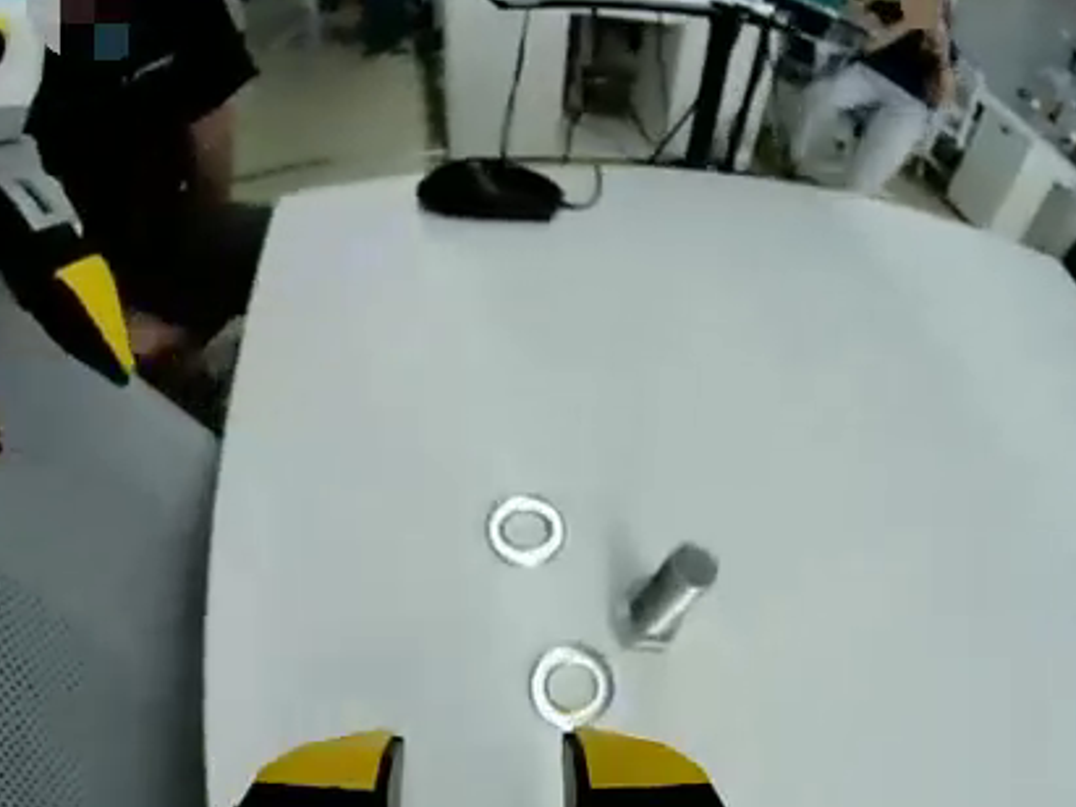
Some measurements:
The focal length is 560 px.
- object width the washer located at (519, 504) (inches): 1.4
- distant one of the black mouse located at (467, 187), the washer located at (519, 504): black mouse
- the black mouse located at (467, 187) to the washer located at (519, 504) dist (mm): 256
